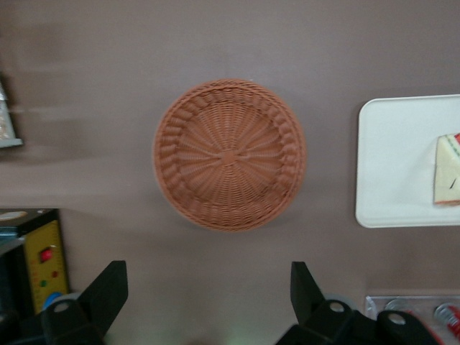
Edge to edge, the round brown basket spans 29.0 cm.
